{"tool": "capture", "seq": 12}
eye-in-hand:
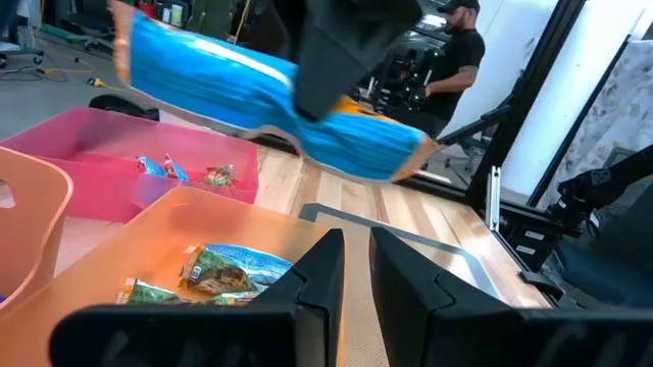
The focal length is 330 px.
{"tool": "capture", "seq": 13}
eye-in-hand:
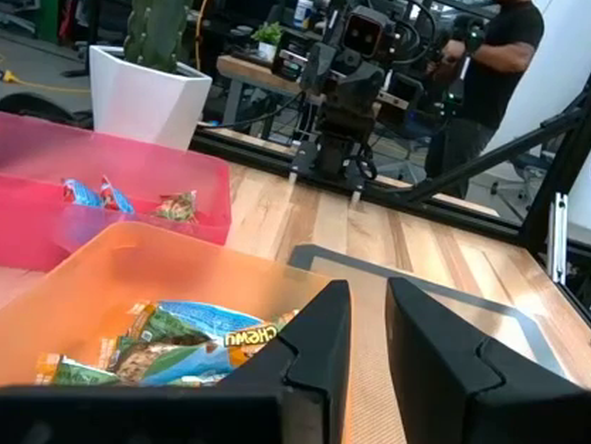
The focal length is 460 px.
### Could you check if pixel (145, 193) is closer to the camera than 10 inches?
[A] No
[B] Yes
A

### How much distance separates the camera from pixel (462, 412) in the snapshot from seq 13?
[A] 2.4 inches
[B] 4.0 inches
A

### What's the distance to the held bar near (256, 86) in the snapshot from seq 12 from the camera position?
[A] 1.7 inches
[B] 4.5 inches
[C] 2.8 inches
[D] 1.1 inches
B

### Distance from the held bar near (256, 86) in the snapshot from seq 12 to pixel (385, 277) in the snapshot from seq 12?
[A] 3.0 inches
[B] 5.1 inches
A

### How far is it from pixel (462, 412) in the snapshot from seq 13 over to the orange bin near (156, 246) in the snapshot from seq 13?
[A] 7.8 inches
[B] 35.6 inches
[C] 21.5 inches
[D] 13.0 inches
D

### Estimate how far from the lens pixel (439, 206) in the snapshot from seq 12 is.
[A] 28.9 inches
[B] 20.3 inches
A

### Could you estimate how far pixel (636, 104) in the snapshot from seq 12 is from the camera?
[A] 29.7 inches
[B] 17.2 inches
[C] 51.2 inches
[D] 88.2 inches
D

